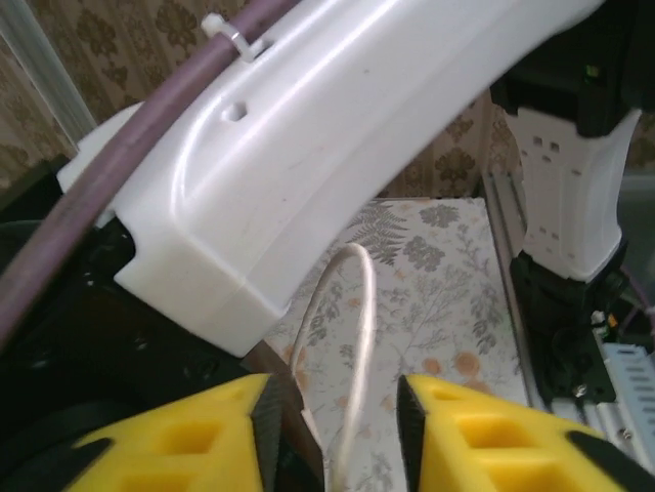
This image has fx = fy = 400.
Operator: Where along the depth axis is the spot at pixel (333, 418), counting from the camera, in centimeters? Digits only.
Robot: 42.6
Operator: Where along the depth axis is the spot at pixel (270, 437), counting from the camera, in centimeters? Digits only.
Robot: 9.3
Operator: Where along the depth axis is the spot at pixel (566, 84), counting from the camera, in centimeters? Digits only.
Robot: 18.9
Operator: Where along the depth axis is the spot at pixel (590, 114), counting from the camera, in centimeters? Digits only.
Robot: 19.2
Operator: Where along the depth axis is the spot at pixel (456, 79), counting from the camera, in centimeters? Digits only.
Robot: 12.2
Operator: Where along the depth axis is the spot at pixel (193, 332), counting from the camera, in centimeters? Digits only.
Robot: 9.7
